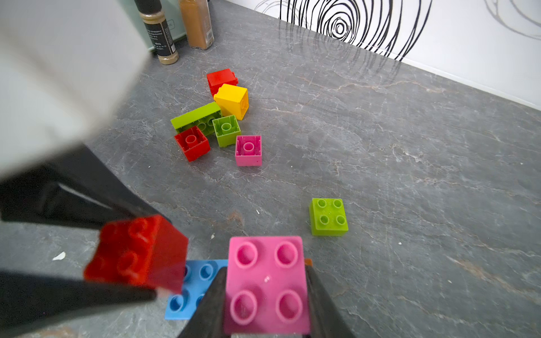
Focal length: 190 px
(1) Sorting the lime brick @ (226, 124) and the pink brick @ (265, 284) by pixel row counted from the top, largest first, which ends up first in the list: the lime brick @ (226, 124) or the pink brick @ (265, 284)?
Solution: the pink brick
(2) Would the green brick @ (327, 213) need a longer hook than the pink brick @ (265, 284) to pull it in to the camera?
Solution: yes
(3) To push the lime brick @ (226, 124) toward the green brick @ (327, 213), should I put my hand on the right or left side of the lime brick @ (226, 124), as seen from the camera?
Solution: left
(4) Taking error as where the robot ended minus where it should be, in image x increasing rightward: if it should be at the green brick @ (327, 213) but ended at the lime brick @ (226, 124), is the error negative or positive?
Solution: negative
(5) Is the sign of range_to(the green brick @ (327, 213)) minus range_to(the pink brick @ (265, 284)) negative or positive?
Solution: positive
